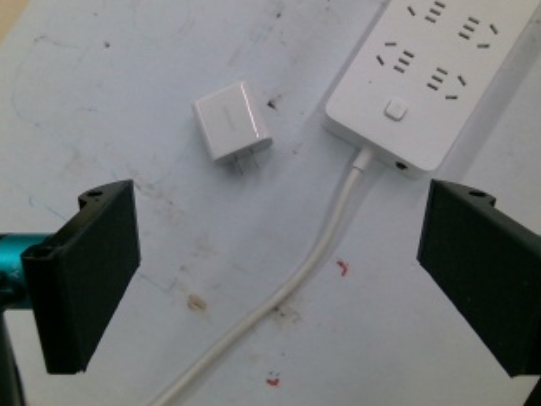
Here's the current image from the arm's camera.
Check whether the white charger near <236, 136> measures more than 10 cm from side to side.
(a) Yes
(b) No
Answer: b
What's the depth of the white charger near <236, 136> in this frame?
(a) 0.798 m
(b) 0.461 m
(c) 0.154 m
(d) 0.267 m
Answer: d
